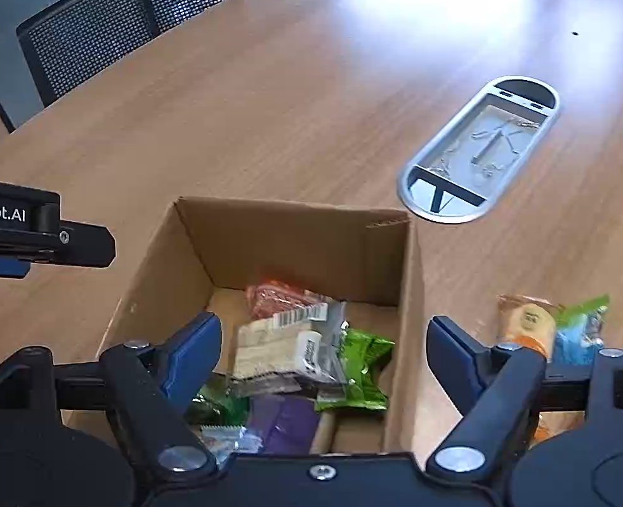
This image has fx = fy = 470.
please estimate depth for the blue-green packet at (582,329)
(Unit: centimeters)
Answer:
27.6 centimetres
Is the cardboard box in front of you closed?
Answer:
No, it's open.
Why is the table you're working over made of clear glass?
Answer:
It isn't; it has a brown wood-look top.
Along the viewing direction, how far away is the orange-beige packet at (524,323), in centimeters?
Answer:
29.0 centimetres
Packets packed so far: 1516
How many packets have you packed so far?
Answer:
1516 packets
how far is the orange-beige packet at (524,323) from the open cardboard box at (283,239) in real life
(Unit: centimeters)
Answer:
16.9 centimetres
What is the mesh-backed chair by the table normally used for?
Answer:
It is normally used for sitting on.
Could you figure out which of the open cardboard box at (283,239) and the spot at pixel (73,181) is farther away?
Answer:
The spot at pixel (73,181)
